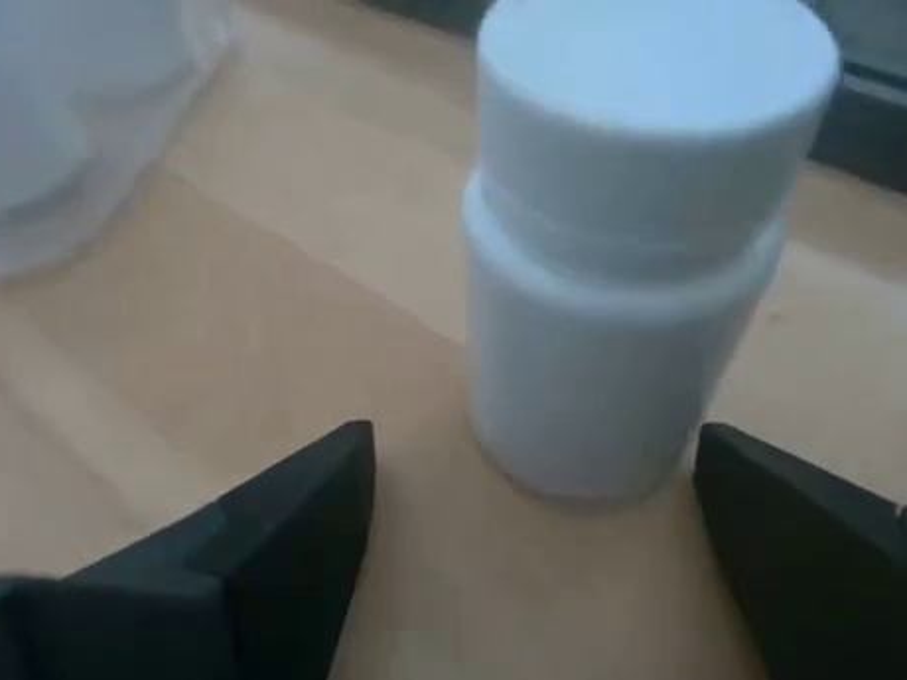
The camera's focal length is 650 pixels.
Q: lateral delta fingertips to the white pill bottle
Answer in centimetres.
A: 0.7 cm to the right
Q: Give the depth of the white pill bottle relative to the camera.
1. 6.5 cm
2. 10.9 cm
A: 1
